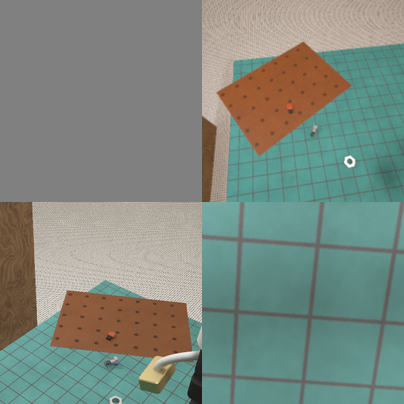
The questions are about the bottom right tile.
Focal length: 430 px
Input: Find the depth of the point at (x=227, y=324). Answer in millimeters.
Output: Around 217 millimeters
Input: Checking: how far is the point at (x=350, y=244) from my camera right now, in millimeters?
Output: Around 205 millimeters
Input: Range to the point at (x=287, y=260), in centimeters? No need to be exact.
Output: Around 21 centimeters
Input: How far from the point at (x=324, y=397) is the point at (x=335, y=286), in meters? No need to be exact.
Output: Around 0.06 meters
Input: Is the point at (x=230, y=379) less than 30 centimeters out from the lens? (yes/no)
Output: Yes
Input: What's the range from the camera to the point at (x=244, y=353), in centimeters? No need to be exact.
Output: Around 22 centimeters
